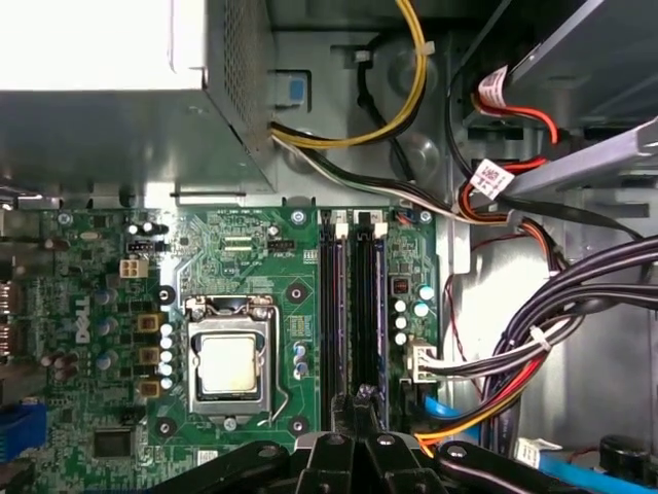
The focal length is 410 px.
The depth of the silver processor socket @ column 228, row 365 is 22.6 centimetres.
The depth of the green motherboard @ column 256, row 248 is 23.3 centimetres.
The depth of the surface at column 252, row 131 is 15.7 centimetres.
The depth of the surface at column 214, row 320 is 22.7 centimetres.
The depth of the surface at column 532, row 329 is 18.3 centimetres.
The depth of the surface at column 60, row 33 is 9.1 centimetres.
